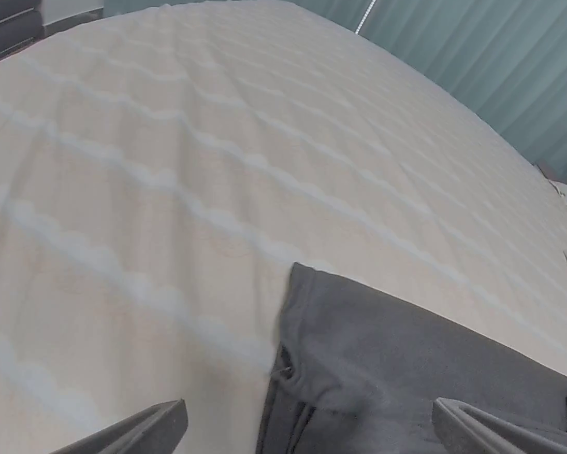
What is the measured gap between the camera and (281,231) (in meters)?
0.21

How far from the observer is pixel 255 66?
1.303ft

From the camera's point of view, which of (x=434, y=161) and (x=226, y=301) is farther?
(x=434, y=161)

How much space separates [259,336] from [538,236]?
0.68 m

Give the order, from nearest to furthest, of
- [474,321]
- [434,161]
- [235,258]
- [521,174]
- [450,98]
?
[235,258], [474,321], [434,161], [521,174], [450,98]

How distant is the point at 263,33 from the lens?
538 mm

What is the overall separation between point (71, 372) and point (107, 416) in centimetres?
3.1

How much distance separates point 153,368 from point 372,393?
13.4 cm

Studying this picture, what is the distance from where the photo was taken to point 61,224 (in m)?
0.15

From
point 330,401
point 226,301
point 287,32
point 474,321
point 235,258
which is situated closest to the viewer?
point 330,401

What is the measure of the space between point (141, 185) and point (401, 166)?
0.32 meters

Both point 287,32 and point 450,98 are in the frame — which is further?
point 450,98

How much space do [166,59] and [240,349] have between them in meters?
0.38

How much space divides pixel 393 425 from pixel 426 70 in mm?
1624

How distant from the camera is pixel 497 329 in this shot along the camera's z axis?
0.23 m

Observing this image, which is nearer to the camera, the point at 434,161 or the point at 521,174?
the point at 434,161

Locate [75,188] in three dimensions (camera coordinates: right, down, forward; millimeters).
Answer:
(-154, -34, 175)

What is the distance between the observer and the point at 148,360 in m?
0.12

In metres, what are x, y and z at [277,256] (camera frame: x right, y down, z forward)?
(-0.004, 0.021, 0.196)

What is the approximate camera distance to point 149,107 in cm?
25.5

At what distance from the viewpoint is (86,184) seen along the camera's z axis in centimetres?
18.0

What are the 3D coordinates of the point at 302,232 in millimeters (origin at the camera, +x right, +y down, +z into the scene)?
(15, 4, 219)

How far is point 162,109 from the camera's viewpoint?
0.26 m
